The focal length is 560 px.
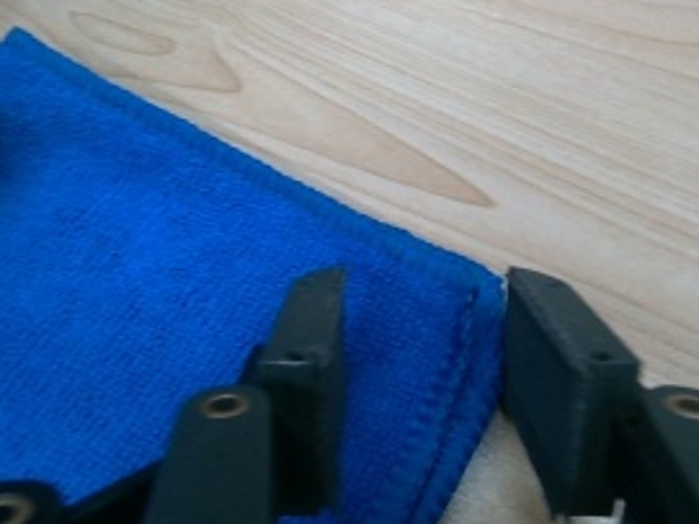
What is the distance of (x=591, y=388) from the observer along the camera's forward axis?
0.066 meters

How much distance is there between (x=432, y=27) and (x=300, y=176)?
0.058 m

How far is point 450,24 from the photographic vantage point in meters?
0.153

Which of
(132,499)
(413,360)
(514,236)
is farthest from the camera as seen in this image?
(514,236)

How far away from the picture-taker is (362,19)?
156 millimetres

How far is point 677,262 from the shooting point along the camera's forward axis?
0.380ft

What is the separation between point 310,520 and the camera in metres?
0.082

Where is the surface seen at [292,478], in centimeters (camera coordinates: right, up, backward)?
(-0.7, -2.8, -7.2)

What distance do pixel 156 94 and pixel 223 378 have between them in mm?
91

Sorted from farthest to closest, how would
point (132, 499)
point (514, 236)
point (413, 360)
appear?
point (514, 236) > point (413, 360) > point (132, 499)

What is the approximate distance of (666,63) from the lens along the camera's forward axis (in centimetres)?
14.0

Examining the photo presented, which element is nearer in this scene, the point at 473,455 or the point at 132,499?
the point at 132,499

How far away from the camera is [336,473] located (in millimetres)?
76

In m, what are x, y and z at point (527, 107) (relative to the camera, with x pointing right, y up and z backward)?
(0.044, 0.038, -0.138)

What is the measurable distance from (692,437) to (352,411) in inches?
1.87

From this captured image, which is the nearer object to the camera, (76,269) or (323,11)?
(76,269)

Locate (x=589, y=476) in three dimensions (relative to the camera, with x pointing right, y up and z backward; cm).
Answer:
(3.1, -2.7, -6.9)

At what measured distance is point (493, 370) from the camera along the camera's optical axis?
8.9cm

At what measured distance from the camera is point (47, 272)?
10.4cm

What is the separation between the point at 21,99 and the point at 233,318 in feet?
0.261

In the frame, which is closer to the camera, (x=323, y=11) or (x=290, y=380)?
(x=290, y=380)

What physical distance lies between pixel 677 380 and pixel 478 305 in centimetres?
4.7
